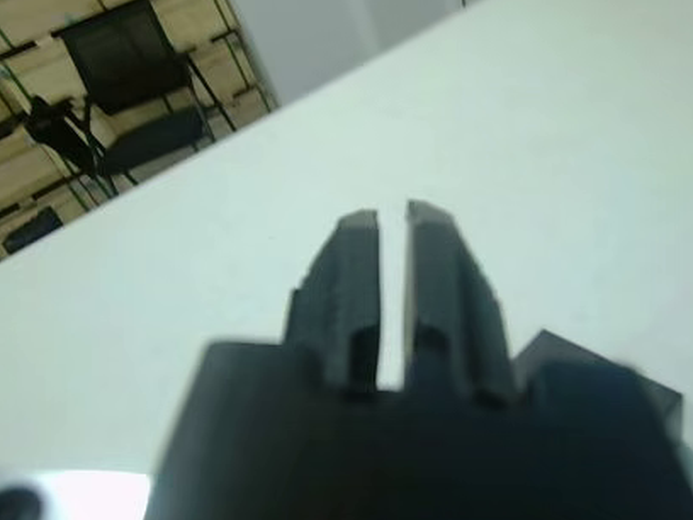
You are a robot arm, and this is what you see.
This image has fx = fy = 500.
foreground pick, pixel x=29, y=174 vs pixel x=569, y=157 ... Pixel x=569, y=157
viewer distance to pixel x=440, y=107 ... 48 cm
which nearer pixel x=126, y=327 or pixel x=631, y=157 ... Pixel x=631, y=157
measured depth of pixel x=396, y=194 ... 38 cm
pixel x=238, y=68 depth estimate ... 279 cm
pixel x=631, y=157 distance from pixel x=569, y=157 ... 4 cm
